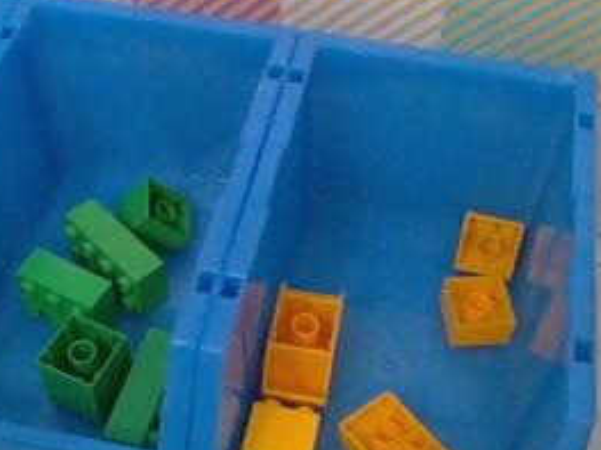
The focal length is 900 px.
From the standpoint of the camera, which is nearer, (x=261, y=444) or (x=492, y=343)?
(x=261, y=444)

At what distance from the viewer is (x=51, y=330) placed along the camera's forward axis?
18.74 inches

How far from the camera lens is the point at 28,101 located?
0.49 m

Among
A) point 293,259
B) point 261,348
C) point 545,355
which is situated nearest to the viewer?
point 545,355

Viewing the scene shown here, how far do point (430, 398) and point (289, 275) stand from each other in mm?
99

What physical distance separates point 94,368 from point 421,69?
221 mm

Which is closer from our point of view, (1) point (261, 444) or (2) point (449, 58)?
(1) point (261, 444)

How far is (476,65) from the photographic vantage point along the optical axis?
46.1 cm

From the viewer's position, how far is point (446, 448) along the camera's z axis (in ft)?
1.44

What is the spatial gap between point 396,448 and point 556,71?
205 mm

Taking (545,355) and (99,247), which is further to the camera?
(99,247)

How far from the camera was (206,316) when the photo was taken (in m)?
0.35

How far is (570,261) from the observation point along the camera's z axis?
1.256 ft

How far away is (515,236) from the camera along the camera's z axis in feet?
1.65

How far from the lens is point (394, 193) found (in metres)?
0.53

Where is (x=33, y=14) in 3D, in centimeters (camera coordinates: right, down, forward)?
(-14.1, -11.1, 48.1)

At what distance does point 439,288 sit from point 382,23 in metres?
0.15

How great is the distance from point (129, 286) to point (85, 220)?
0.155ft

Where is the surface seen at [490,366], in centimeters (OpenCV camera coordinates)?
(10.0, 7.5, 47.1)

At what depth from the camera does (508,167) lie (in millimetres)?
496

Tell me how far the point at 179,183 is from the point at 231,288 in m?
0.18

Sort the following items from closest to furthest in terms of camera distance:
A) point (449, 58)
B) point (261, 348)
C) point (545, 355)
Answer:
1. point (545, 355)
2. point (261, 348)
3. point (449, 58)

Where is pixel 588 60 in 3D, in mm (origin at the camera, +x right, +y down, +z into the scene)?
(151, -86, 481)
